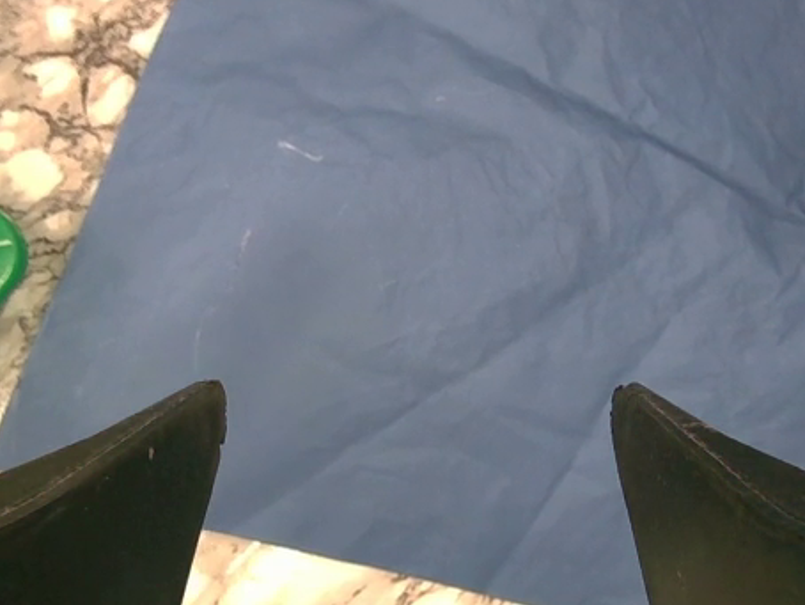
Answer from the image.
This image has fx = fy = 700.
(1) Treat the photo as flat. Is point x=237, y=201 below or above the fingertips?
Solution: above
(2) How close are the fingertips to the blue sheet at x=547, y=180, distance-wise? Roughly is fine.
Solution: 25 centimeters
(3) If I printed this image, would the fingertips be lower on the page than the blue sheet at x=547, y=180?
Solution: yes
